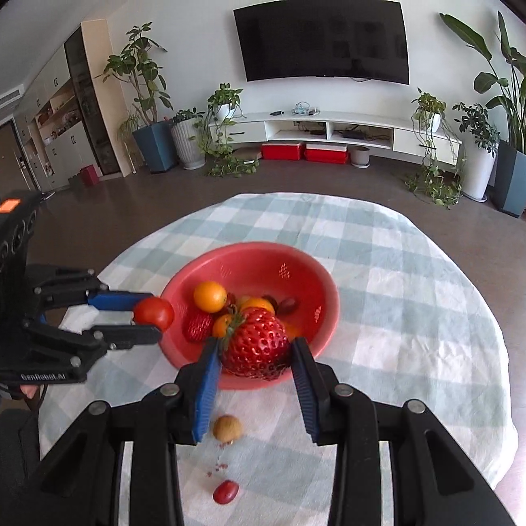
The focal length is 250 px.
If a point cloud filter discards everything beyond a cutoff distance, which of the tomato at (151, 311) or the strawberry at (255, 342) could survive while the other is cut?
[A] the strawberry
[B] the tomato
A
Would pulling the tomato at (151, 311) to the right bring it closer to the centre of the photo?
[A] yes
[B] no
A
Suppose the strawberry at (255, 342) stays put and the tomato at (151, 311) is blown toward it. Would the tomato at (151, 311) drift to the right in the photo?
[A] yes
[B] no
A
Rebuilding this photo as paper cutout layers, should the tomato at (151, 311) be placed in front of the strawberry at (255, 342)?
[A] no
[B] yes
A
